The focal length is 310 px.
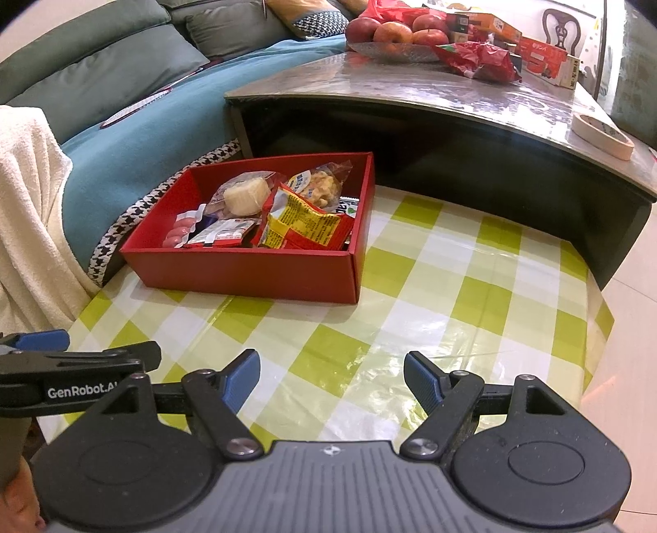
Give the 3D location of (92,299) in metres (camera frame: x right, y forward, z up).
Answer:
(-0.347, 0.346, -0.022)

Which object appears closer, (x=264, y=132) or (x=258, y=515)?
(x=258, y=515)

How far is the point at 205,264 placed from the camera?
11.41 inches

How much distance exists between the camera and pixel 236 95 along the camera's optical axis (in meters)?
0.397

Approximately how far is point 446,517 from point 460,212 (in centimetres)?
37.8

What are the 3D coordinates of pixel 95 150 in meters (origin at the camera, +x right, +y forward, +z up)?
(-0.384, 0.352, 0.219)

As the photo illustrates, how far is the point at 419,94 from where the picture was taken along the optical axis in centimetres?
30.8

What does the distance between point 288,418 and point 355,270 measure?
137mm

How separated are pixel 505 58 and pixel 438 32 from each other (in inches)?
7.44

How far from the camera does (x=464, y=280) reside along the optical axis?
293 millimetres

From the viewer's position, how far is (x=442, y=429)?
0.061m

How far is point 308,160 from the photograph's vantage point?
37.3cm

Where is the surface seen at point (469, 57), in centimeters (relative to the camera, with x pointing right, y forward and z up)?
(24.2, 38.5, 39.9)

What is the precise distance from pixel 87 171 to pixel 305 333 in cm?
37.7

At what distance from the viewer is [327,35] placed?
101.5 cm

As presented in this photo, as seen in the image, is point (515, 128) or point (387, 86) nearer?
point (515, 128)

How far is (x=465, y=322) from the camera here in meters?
0.264

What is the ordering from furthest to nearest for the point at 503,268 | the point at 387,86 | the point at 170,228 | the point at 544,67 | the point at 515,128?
the point at 544,67
the point at 170,228
the point at 387,86
the point at 503,268
the point at 515,128

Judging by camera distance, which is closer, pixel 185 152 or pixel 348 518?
pixel 348 518

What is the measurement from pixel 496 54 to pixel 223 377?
0.554 meters

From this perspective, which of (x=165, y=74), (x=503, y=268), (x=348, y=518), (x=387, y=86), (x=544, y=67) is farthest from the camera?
(x=165, y=74)

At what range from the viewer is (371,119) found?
336 mm

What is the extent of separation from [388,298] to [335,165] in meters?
0.174
